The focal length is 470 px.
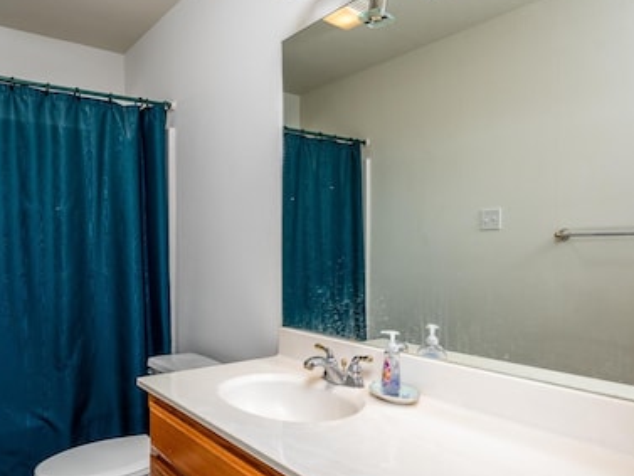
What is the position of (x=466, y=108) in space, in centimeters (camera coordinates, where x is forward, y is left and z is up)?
(128, -38, 34)

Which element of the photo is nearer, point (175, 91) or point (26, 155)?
point (26, 155)

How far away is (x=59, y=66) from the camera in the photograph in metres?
2.64

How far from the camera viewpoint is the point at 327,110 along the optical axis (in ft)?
5.35

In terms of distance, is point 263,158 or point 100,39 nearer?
point 263,158

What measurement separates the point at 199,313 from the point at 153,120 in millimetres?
997

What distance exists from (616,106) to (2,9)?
8.78 ft

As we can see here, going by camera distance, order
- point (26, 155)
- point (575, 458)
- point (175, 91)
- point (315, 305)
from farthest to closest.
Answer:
point (175, 91) → point (26, 155) → point (315, 305) → point (575, 458)

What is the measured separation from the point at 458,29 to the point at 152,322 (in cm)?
181

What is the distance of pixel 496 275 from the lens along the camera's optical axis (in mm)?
1204

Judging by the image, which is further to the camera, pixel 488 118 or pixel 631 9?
pixel 488 118

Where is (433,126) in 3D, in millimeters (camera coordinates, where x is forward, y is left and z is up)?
(1369, -317, 309)

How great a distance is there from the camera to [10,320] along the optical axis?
1.90 m

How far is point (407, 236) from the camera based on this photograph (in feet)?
4.63

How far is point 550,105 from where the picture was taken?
1.11 metres

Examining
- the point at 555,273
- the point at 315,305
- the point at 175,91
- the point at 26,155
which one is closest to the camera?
the point at 555,273

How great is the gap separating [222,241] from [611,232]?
1446 millimetres

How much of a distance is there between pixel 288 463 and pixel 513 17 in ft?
3.68

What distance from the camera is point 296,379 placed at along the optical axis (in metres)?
1.42

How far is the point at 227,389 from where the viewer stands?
1.33 meters

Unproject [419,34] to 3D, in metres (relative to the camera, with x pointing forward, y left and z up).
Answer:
(1.37, -0.28, 0.57)

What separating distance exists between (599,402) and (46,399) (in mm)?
2085

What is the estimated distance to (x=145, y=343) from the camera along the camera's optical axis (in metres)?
2.21
